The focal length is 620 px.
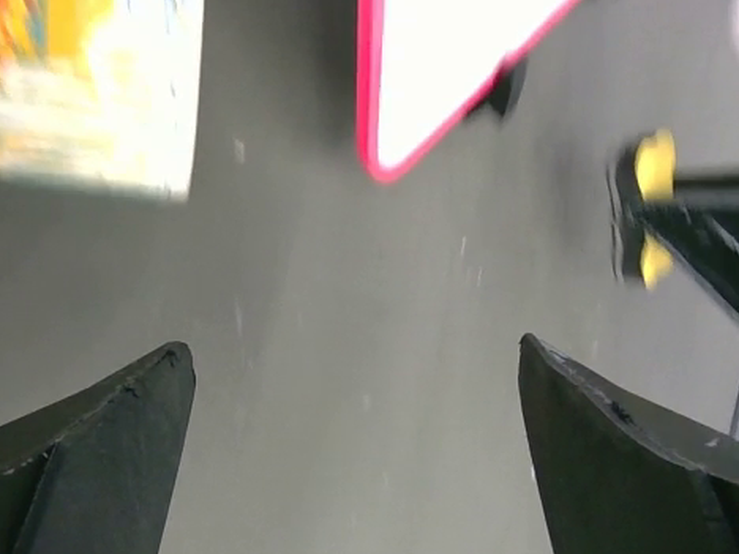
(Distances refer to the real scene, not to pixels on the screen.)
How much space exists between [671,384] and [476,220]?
0.888 feet

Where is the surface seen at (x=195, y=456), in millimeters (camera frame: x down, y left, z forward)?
(63, 61, 214)

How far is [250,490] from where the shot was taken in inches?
9.04

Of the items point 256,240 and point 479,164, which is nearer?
point 256,240

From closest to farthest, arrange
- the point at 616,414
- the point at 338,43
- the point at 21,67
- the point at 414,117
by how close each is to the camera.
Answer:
the point at 616,414
the point at 21,67
the point at 414,117
the point at 338,43

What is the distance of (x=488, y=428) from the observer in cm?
32.7

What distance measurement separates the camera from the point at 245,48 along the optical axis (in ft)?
0.718

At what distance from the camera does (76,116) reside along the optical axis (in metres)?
0.160

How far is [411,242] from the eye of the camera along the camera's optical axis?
282 millimetres

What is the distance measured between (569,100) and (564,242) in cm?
8.3

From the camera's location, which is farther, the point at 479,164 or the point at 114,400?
the point at 479,164

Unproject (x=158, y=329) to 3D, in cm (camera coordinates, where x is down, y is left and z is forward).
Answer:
(1.7, 7.0, 20.3)

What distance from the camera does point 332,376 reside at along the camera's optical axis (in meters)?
0.254

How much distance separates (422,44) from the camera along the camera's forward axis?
0.687ft

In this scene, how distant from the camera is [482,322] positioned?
319mm

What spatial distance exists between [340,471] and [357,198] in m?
0.115

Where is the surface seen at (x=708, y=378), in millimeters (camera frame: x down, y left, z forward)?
(86, -288, 530)

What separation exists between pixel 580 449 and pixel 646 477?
0.96 inches

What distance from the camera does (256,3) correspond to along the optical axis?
0.221 meters

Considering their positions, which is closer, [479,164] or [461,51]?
[461,51]

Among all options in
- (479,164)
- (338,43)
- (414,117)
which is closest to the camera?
(414,117)

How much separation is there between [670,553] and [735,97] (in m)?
0.573

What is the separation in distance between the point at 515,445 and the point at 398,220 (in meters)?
0.154
